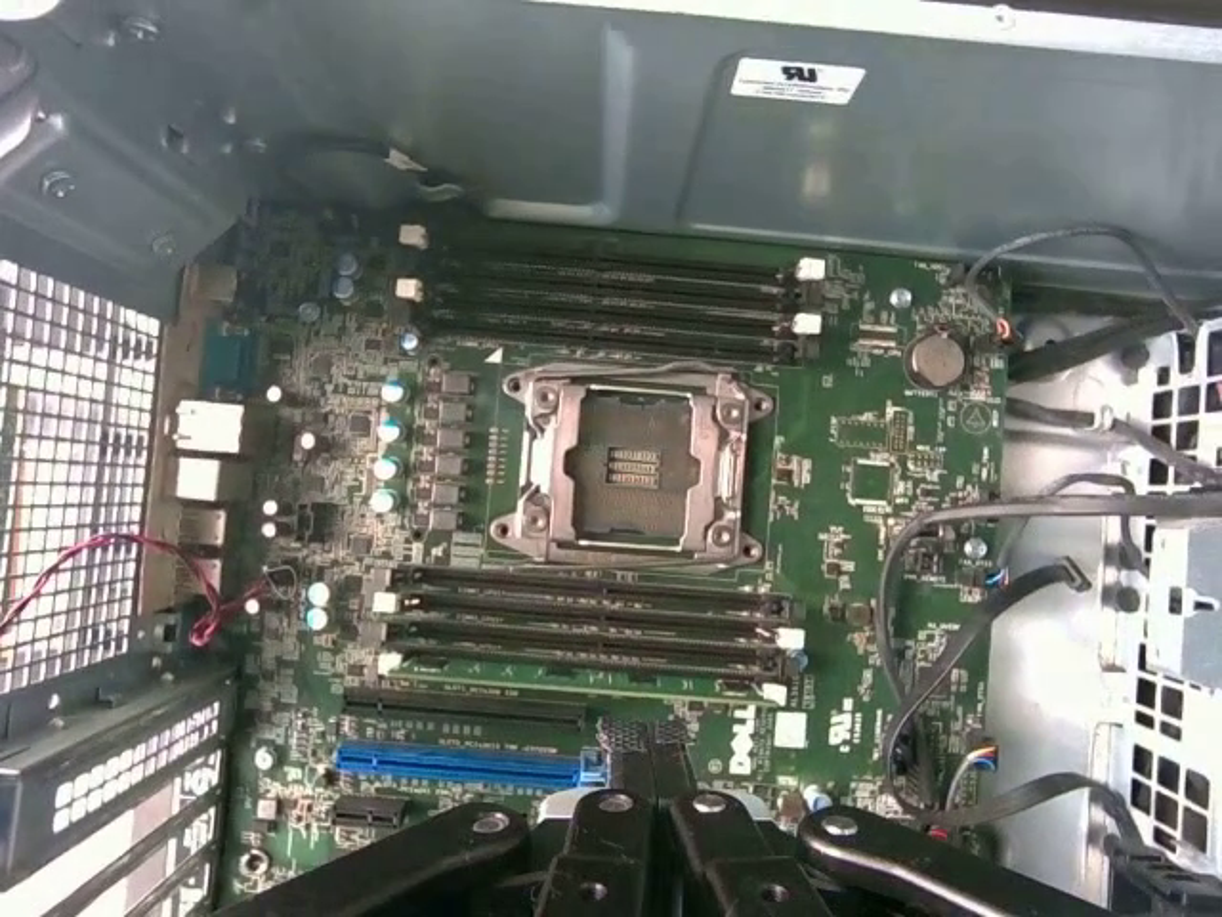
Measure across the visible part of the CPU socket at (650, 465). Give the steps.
Physical size ≈ 8.3 cm
Opposite edges: (524, 457), (744, 472)
Size in pixels = √((744 - 524)² + (472 - 457)²) = 221 px
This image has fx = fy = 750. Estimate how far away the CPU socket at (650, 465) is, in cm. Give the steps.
Distance from the camera = focal length × physical size / size in pixels = 750 × 8.3 / 221 = 28.2 cm
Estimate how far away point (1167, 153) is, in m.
0.20
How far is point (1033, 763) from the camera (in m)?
0.30
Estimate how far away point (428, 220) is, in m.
0.29
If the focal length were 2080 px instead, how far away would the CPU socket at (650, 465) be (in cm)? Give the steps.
Distance from the camera = focal length × physical size / size in pixels = 2080 × 8.3 / 221 = 78.1 cm
